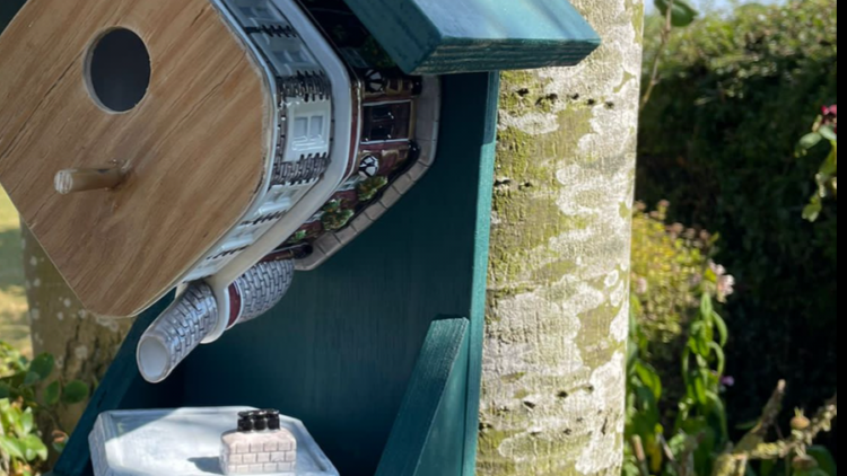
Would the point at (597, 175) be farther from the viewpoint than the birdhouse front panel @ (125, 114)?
yes
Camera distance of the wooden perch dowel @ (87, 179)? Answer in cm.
61.2 centimetres
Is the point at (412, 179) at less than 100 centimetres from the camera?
yes
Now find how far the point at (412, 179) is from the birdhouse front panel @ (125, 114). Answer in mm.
133 millimetres
